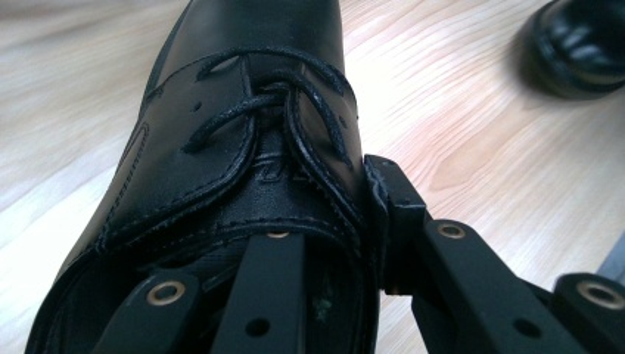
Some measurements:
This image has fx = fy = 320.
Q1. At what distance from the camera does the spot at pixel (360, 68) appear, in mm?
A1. 234 mm

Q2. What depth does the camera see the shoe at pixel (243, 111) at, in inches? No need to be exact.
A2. 3 in

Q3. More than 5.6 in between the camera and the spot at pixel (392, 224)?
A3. no

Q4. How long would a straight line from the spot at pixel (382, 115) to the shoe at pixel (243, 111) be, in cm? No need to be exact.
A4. 16 cm

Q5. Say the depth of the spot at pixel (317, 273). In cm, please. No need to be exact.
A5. 8 cm

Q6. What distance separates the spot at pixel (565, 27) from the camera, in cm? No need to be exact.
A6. 25 cm

